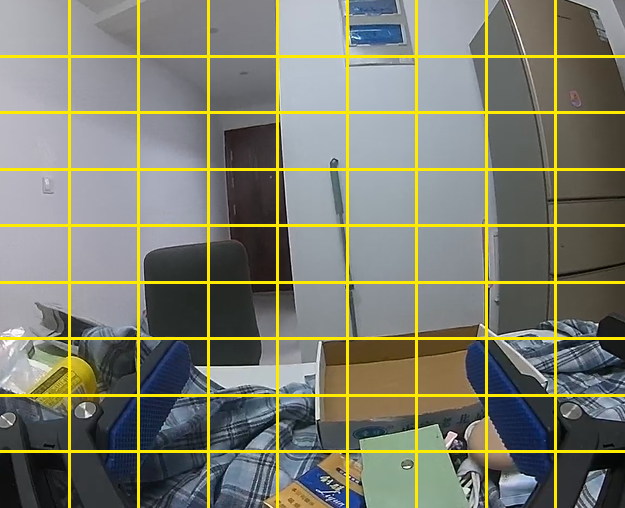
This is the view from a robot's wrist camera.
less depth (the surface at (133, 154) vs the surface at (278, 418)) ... the surface at (278, 418)
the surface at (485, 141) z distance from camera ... 1307 millimeters
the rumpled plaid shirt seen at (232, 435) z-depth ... 271 millimeters
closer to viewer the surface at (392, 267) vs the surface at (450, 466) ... the surface at (450, 466)
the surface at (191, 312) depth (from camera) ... 1016 millimeters
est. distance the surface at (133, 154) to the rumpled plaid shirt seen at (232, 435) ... 2450 millimeters
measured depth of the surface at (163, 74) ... 2489 millimeters
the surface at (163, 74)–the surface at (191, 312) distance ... 2530 millimeters
